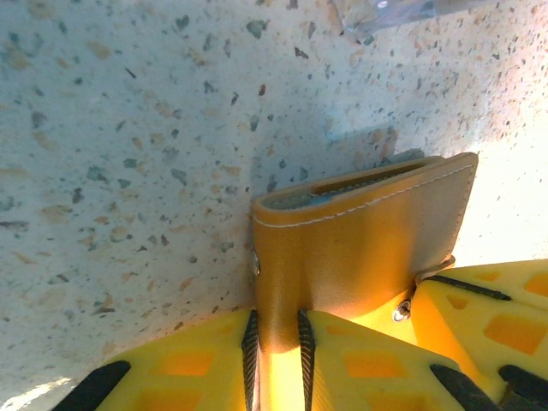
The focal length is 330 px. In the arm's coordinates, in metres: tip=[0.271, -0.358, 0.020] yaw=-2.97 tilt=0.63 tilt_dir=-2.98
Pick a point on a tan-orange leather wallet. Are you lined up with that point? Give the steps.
Tan-orange leather wallet: at (345, 243)
Spot straight below the gripper: (278, 327)
Gap right in the image ≈ 0.016 m
Gap up in the image ≈ 0.026 m
Image right, in the arm's axes = (cos(yaw), sin(yaw)) = (cos(-2.97), sin(-2.97)) = (-0.985, -0.171)
Image up, in the arm's axes = (-sin(yaw), cos(yaw)) = (0.171, -0.985)
Move = gap right * image right + gap up * image up = 0.016 * (-0.985, -0.171) + 0.026 * (0.171, -0.985) = (-0.011, -0.028) m
Target = tip + move = (0.271, -0.358) + (-0.011, -0.028) = (0.260, -0.386) m
Distance to move = sqrt((-0.011)^2 + (-0.028)^2) = 0.030 m
Lined up (within 0.02 m)? 0.030 >= 0.02, so no
